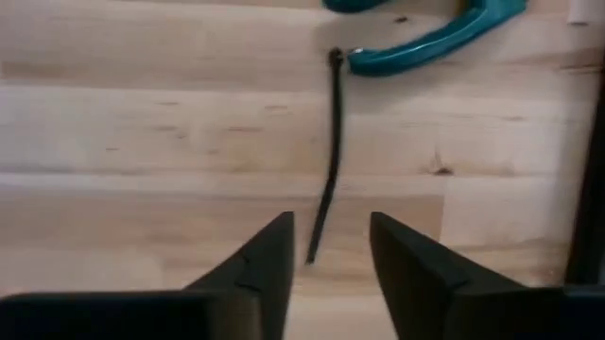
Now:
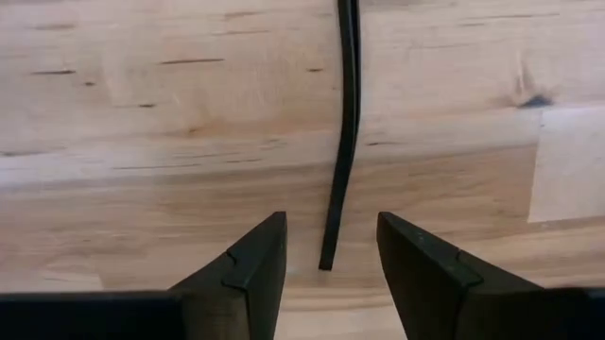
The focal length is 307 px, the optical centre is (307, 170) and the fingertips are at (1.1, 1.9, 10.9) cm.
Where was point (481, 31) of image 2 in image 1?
[412, 129]
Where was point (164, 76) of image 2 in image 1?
[225, 136]
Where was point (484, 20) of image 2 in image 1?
[415, 124]
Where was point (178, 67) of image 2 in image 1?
[235, 132]
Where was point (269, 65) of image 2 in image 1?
[288, 136]
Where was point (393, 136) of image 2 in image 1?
[356, 184]
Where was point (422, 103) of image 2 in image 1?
[374, 166]
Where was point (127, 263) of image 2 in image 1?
[181, 249]
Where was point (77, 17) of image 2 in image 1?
[182, 99]
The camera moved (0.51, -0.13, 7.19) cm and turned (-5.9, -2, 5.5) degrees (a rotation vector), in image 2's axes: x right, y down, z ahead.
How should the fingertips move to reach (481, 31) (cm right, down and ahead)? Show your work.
In image 1: (412, 129)
Lens distortion: small
Without the rotation = (412, 129) rotated by (5.9, 2, -5.5) degrees = (420, 85)
Shift in x = 420 - 481 = -61 px
Pixels from centre = 420 - 307 = 113 px
Depth = (focal length * move right - pixels from centre * move ahead) / shift = (307 * 0.51 - 113 * 7.19) / (-61) = (156.57 - 812.47) / (-61) = -655.9 / (-61) = 10.8 cm
Right of the camera = (x - centre x) * depth / focal length = (481 - 307) * 10.8 / 307 = 6.1 cm
Down from the camera = (y - centre y) * depth / focal length = (31 - 170) * 10.8 / 307 = -4.9 cm
Offset = (right, down, depth) - fingertips = (6.1, -4.9, 10.8) - (1.1, 1.9, 10.9) = (5.0, -6.8, -0.1) cm
Between the fingers? no
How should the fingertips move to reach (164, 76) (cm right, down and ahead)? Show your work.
In image 1: (225, 136)
Lens distortion: small
Without the rotation = (225, 136) rotated by (5.9, 2, -5.5) degrees = (231, 112)
Shift in x = 231 - 164 = 67 px
Pixels from centre = 231 - 307 = -76 px
Depth = (focal length * move right - pixels from centre * move ahead) / shift = (307 * 0.51 - (-76) * 7.19) / 67 = (156.57 - (-546.44)) / 67 = 703.01 / 67 = 10.5 cm
Right of the camera = (x - centre x) * depth / focal length = (164 - 307) * 10.5 / 307 = -4.9 cm
Down from the camera = (y - centre y) * depth / focal length = (76 - 170) * 10.5 / 307 = -3.2 cm
Offset = (right, down, depth) - fingertips = (-4.9, -3.2, 10.5) - (1.1, 1.9, 10.9) = (-6.0, -5.1, -0.4) cm
Between the fingers? no
